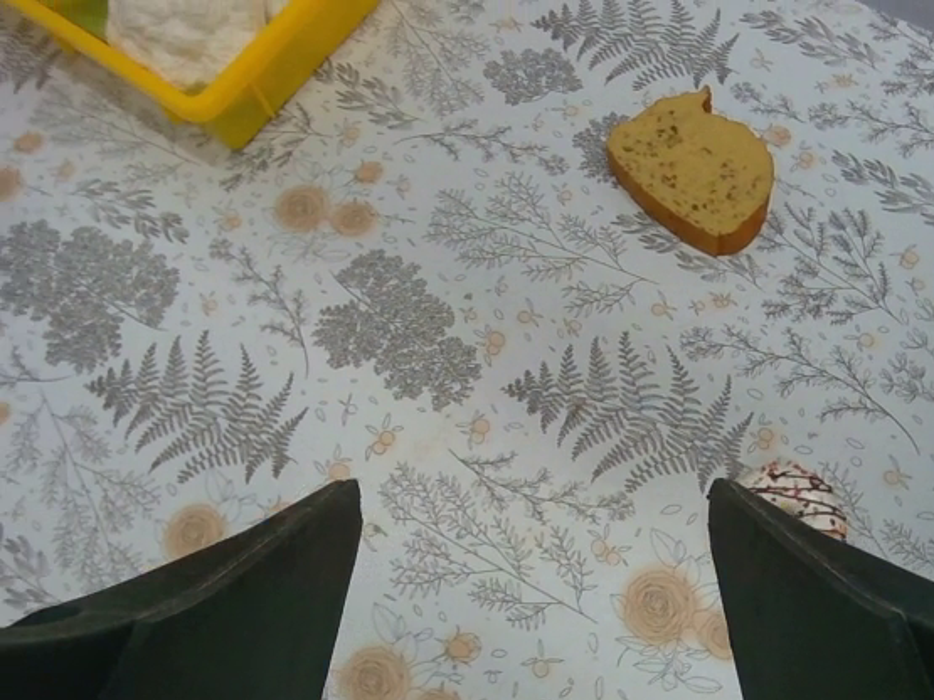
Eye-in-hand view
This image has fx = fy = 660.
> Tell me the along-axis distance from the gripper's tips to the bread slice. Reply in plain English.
323 millimetres along the approach axis.
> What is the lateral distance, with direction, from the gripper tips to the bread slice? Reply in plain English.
Best guess: 105 millimetres right.
